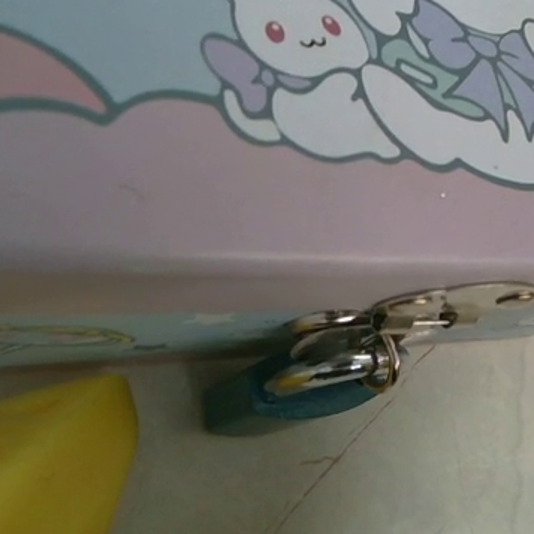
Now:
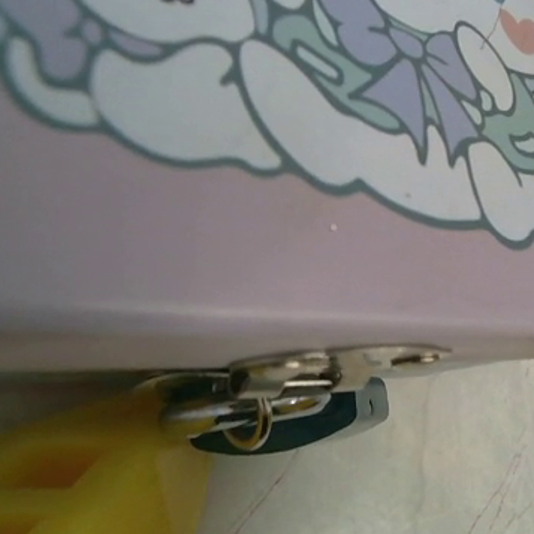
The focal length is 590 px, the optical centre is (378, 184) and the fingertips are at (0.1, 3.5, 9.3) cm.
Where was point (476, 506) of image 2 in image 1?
out of view
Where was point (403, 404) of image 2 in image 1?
[501, 353]
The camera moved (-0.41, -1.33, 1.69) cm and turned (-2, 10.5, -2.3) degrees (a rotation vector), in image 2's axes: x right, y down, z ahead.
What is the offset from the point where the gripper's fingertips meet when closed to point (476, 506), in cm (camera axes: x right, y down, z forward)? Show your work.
In image 1: out of view, so can't triangulate
Depth by eye ≈ 14.2 cm
Right of the camera = (x − centre x) × depth ÷ focal length = (476 − 378) × 14.2 ÷ 590 = 2.4 cm
Down from the camera = (y − centre y) × depth ÷ focal length = (506 − 184) × 14.2 ÷ 590 = 7.7 cm
From the fingertips = (right, down, depth) − fingertips = (2.4, 7.7, 14.2) − (0.1, 3.5, 9.3) = (2.3, 4.2, 4.9) cm
If I closed now, would that point be between the fingertips? no
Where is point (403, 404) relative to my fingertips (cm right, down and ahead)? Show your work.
In image 1: (501, 353)
Lens distortion: small
Without the rotation = (501, 353) rotated by (2, -10.5, 2.3) degrees = (384, 330)
Parallax in y = 330 − 404 = -74 px
Pixels from centre = 330 − 184 = 146 px
Depth = (focal length × move down − pixels from centre × move ahead) ÷ parallax = (590 × (-1.33) − 146 × 1.69) ÷ (-74) = (-784.7 − 246.74) ÷ (-74) = -1031.44 ÷ (-74) = 13.9 cm
Right of the camera = (x − centre x) × depth ÷ focal length = (403 − 378) × 13.9 ÷ 590 = 0.6 cm
Down from the camera = (y − centre y) × depth ÷ focal length = (404 − 184) × 13.9 ÷ 590 = 5.2 cm
From the fingertips = (right, down, depth) − fingertips = (0.6, 5.2, 13.9) − (0.1, 3.5, 9.3) = (0.5, 1.7, 4.6) cm
If I closed now, would that point be between the fingertips? no
